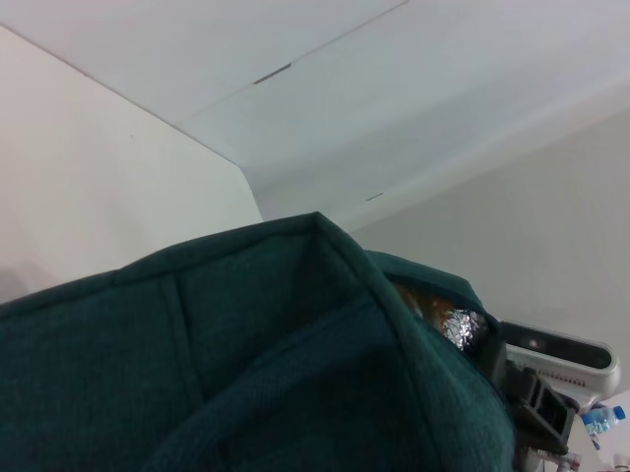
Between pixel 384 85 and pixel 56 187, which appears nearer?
pixel 56 187

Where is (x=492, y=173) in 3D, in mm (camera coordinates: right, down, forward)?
(430, -153, 1415)

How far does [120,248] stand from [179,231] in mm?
118

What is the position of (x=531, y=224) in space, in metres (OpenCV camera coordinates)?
(0.516, -0.033, 1.404)

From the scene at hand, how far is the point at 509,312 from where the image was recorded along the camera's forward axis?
1425 millimetres

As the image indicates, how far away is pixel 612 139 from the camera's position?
4.446 ft

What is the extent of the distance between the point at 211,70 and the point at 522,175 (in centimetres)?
102.1

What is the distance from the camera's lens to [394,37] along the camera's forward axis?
2.044ft

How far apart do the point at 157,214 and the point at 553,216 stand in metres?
1.11

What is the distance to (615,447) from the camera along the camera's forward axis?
1711 mm

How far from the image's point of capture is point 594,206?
137.3 centimetres

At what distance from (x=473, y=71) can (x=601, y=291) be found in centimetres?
82.1

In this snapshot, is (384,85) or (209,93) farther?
(384,85)

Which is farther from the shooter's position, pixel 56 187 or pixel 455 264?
pixel 455 264

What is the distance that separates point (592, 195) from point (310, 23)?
41.38 inches

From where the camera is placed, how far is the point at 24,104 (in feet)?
1.32

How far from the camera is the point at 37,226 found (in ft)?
1.18

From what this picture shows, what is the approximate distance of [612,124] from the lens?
1.35 metres

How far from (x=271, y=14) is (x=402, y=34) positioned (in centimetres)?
17.1

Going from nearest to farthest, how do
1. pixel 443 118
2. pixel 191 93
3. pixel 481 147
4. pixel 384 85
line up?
pixel 191 93 → pixel 384 85 → pixel 443 118 → pixel 481 147

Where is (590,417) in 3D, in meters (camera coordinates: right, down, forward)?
(0.775, 0.495, 1.672)

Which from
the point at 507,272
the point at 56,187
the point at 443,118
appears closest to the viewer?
the point at 56,187

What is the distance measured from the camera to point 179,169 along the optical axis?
62.5cm
